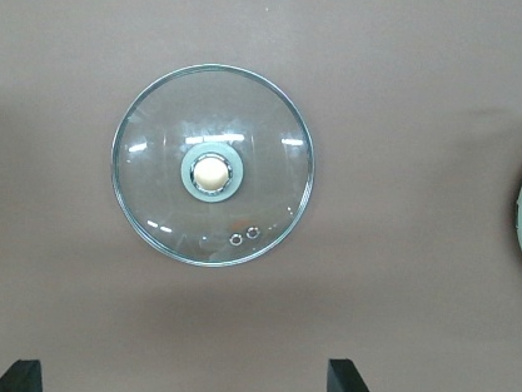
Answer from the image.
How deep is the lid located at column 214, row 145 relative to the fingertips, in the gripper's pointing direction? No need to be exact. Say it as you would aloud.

sixteen inches

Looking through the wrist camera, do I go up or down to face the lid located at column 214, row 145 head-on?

up

